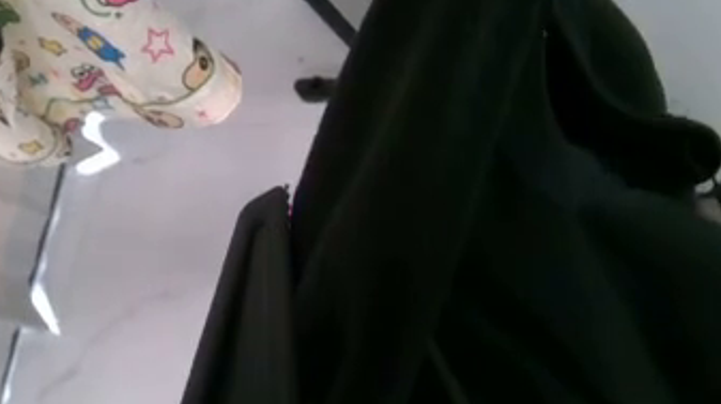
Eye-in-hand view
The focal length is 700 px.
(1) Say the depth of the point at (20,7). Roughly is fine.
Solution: roughly 48 cm
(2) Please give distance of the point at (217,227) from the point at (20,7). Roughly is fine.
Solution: roughly 85 cm
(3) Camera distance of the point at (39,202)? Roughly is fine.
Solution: roughly 140 cm
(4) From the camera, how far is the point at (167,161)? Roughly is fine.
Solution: roughly 140 cm
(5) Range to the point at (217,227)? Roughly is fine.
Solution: roughly 131 cm
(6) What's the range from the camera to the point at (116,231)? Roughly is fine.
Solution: roughly 139 cm
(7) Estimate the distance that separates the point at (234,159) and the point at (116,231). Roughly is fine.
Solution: roughly 30 cm
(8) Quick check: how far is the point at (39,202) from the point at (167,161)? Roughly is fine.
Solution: roughly 30 cm
